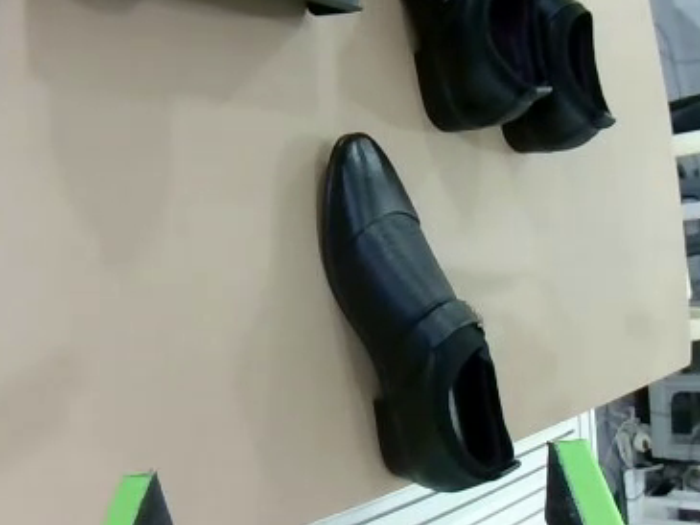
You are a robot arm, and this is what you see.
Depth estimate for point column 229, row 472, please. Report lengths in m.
0.444 metres
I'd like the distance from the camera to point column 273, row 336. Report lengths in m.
0.475 metres
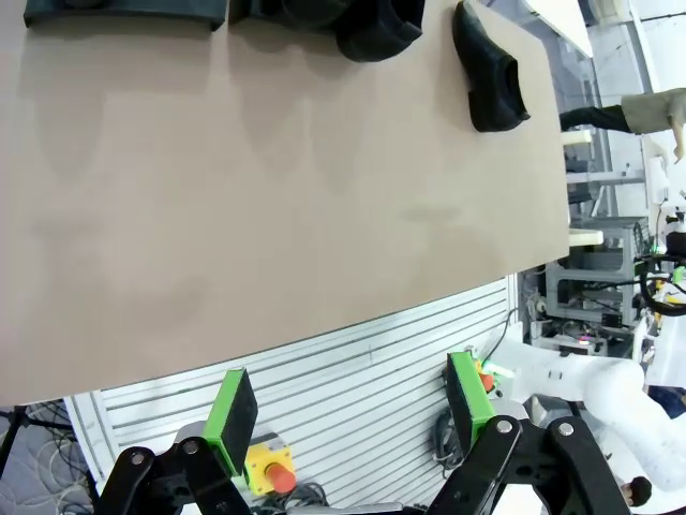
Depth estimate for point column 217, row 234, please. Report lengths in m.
0.411 metres
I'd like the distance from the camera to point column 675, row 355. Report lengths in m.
1.774 metres
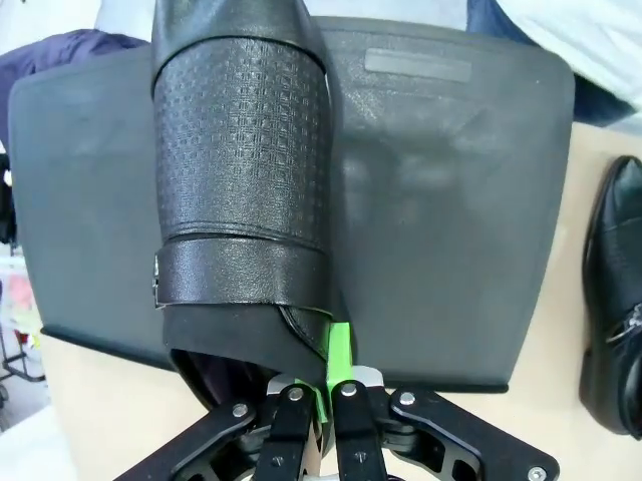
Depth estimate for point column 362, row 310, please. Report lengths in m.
0.240 metres
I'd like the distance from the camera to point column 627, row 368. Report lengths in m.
0.221 metres
